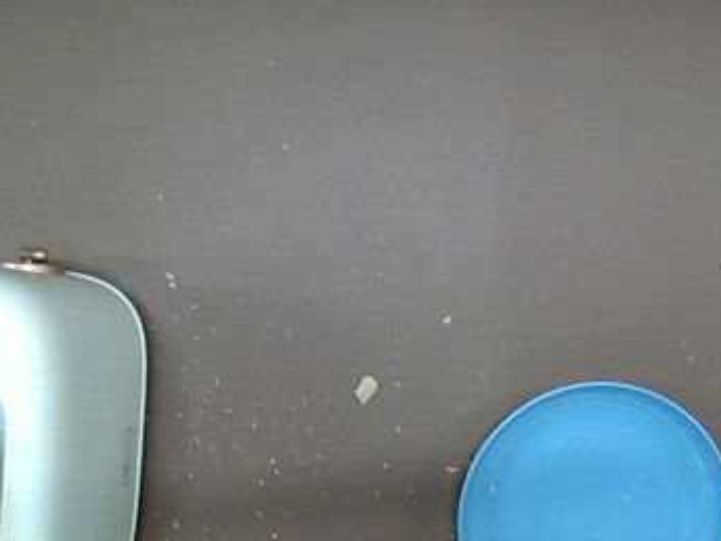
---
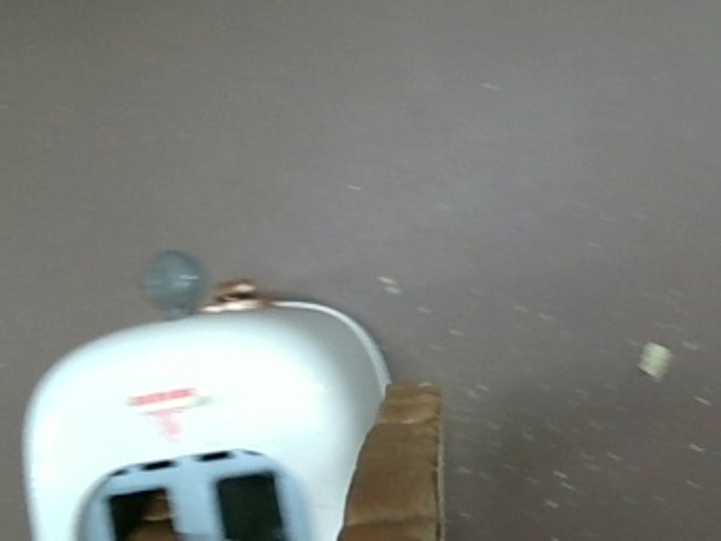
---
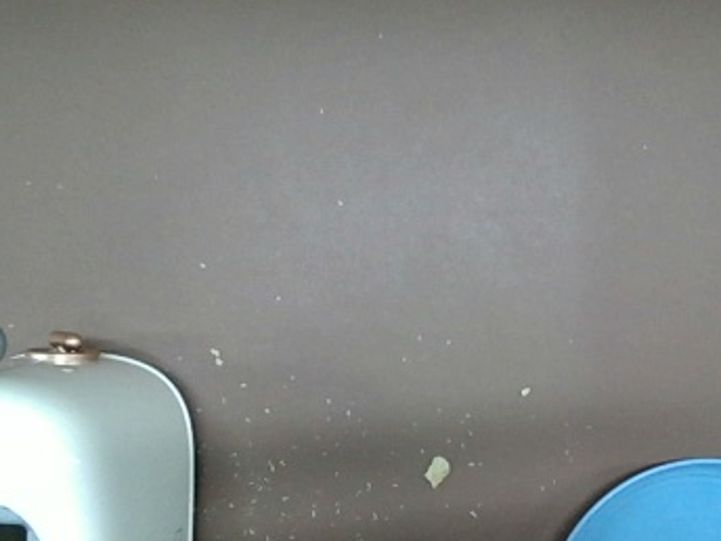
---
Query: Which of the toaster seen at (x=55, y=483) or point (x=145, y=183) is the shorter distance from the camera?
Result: Pretty sure it's the toaster seen at (x=55, y=483).
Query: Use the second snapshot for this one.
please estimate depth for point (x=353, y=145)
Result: Roughly 46.4cm from the viewpoint.
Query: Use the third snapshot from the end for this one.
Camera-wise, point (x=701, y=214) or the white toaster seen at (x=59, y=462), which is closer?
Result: It's the white toaster seen at (x=59, y=462).
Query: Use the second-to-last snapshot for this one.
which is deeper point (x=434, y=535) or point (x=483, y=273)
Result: Point (x=483, y=273) is deeper.
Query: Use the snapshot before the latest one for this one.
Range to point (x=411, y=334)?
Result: Maybe 45.7cm.
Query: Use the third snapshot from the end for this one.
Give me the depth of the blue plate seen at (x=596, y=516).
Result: 55.9cm, roughly.
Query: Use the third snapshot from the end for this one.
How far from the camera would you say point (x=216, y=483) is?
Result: Somewhere near 57.7cm.
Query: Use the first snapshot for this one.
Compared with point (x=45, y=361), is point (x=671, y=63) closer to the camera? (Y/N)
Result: N.
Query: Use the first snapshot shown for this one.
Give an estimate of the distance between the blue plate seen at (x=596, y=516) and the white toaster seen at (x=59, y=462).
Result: Just about 35.9cm.
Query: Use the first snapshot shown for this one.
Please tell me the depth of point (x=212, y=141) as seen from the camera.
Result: Estimated at 58.8cm.
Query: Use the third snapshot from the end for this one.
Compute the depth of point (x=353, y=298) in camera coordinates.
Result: The depth is 57.9cm.
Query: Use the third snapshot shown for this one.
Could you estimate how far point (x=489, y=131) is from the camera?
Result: Estimated at 51.2cm.
